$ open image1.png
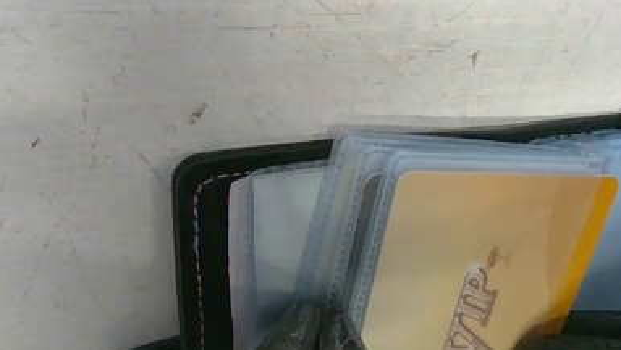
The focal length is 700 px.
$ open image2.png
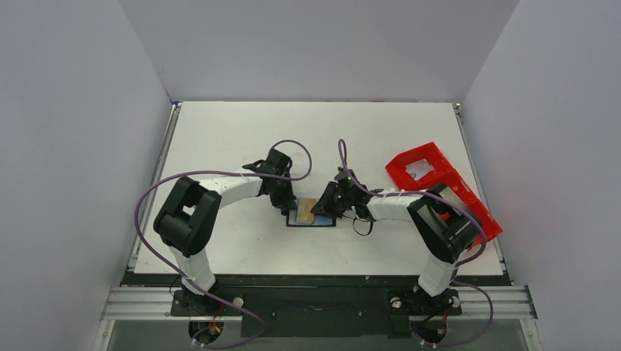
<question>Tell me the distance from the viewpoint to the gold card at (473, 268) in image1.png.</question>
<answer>Around 15.1 cm.</answer>
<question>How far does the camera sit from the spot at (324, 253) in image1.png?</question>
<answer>Around 14.0 cm.</answer>
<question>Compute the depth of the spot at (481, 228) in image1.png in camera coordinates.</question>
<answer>Around 14.7 cm.</answer>
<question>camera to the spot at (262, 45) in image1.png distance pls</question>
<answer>Around 12.1 cm.</answer>
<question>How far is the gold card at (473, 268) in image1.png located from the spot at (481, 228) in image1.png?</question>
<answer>Around 1.0 cm.</answer>
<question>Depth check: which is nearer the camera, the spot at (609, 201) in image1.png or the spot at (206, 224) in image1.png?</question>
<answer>The spot at (206, 224) in image1.png.</answer>
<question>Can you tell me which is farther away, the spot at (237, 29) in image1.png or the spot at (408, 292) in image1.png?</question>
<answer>The spot at (408, 292) in image1.png.</answer>
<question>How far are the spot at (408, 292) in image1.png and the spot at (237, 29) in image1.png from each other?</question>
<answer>Around 6.7 cm.</answer>
